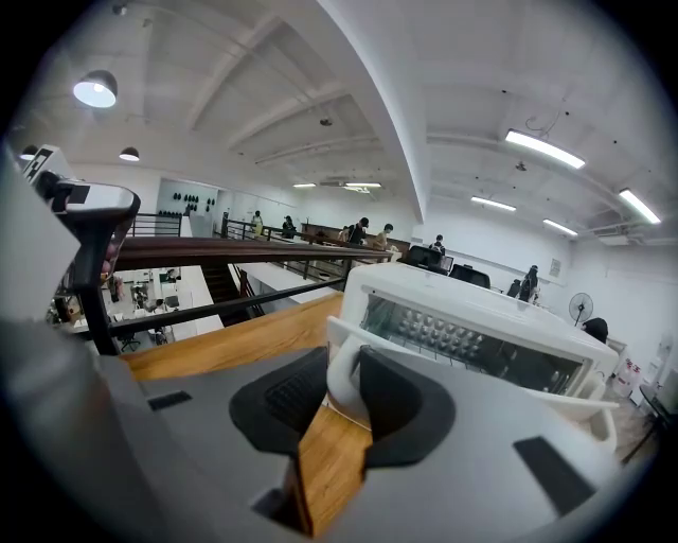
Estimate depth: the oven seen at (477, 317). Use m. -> 0.12
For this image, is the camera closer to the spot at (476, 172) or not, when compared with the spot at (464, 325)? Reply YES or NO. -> NO
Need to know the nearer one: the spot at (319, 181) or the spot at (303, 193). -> spot at (319, 181)
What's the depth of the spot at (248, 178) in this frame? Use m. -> 4.93
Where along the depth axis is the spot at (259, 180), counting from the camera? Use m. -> 5.24
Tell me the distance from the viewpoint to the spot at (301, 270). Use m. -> 3.36
